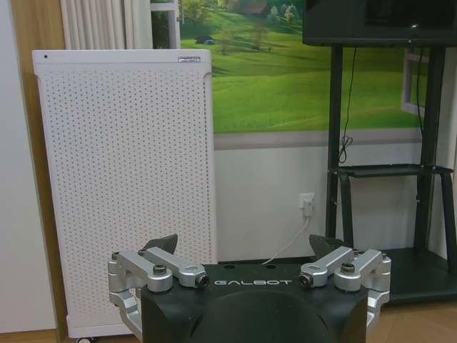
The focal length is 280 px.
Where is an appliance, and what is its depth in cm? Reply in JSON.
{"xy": [125, 186], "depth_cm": 95.7}
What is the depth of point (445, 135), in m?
1.453
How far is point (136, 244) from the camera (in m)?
0.992
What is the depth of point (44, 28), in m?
1.050
